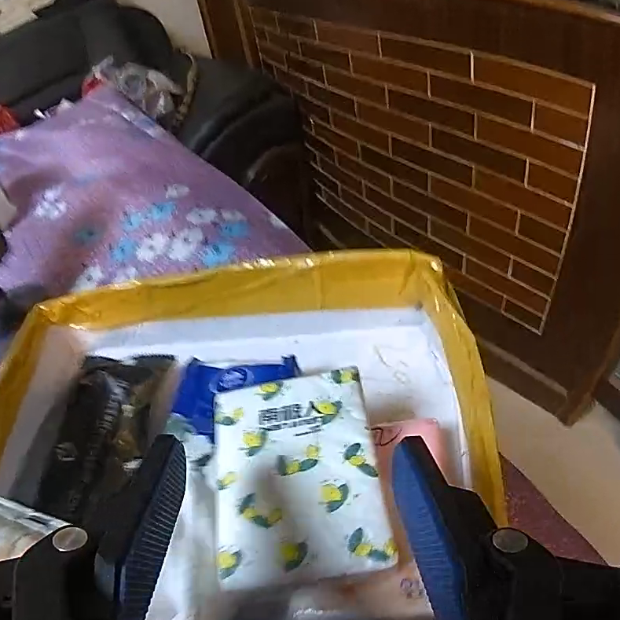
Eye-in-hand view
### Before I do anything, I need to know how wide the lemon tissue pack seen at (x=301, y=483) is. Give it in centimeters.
5.4 centimeters

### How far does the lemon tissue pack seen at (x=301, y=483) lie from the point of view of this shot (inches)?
5.6 inches

